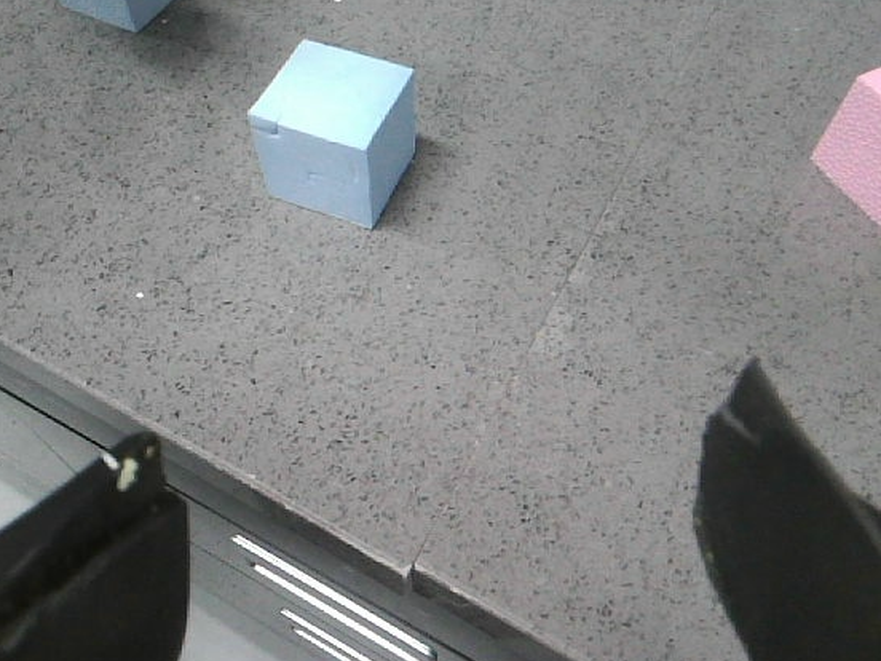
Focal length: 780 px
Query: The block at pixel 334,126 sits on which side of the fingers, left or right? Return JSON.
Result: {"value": "left"}
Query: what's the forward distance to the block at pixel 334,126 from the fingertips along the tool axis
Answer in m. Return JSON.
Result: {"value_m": 0.265}
